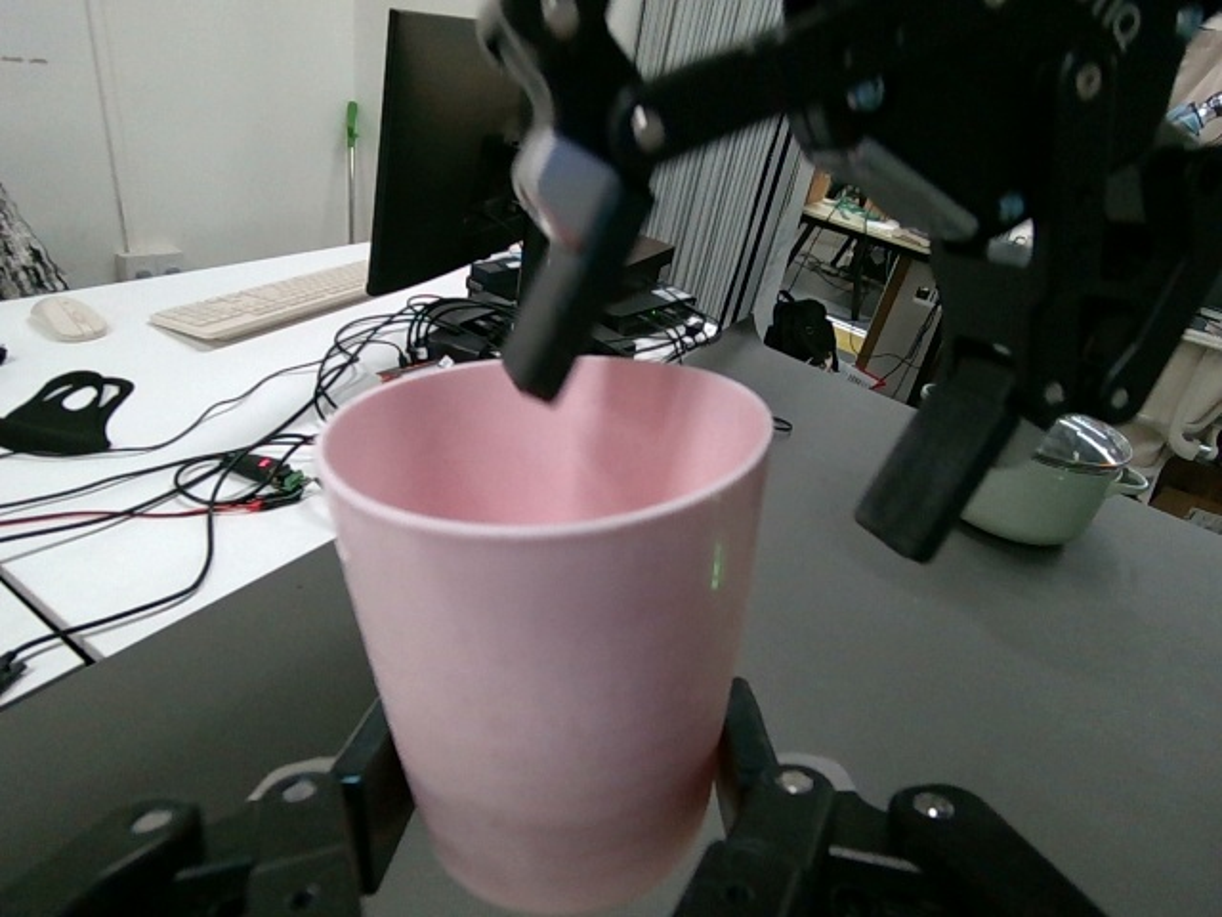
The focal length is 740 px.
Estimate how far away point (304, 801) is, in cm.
11.0
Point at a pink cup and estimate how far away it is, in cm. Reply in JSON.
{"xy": [548, 558], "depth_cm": 8.4}
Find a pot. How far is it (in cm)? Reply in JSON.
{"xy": [1041, 501], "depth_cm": 92.6}
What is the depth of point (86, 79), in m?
1.829
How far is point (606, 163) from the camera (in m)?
0.123
